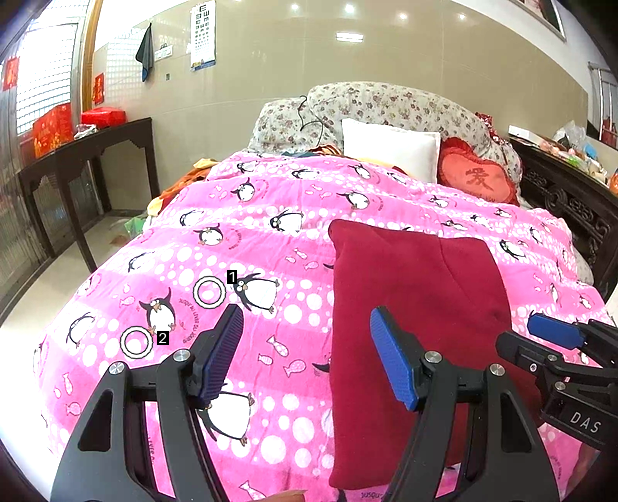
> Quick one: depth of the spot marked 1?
Its depth is about 24.7cm.
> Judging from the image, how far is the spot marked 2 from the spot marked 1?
That's roughly 10.0cm.
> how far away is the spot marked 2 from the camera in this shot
Somewhere near 17.8cm.
